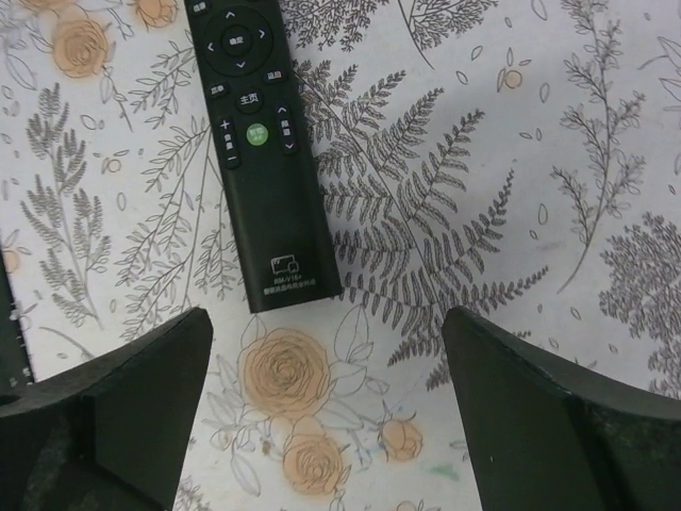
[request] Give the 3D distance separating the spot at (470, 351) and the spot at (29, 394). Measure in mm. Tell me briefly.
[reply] About 99 mm, straight-line.
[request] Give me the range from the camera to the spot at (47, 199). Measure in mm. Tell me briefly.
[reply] Roughly 206 mm from the viewpoint.
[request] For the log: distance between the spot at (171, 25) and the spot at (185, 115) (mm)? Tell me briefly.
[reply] Estimated: 42 mm.
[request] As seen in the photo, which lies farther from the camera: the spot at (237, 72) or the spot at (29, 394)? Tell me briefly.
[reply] It would be the spot at (237, 72).
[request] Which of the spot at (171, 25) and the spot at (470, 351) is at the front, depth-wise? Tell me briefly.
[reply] The spot at (470, 351), I think.
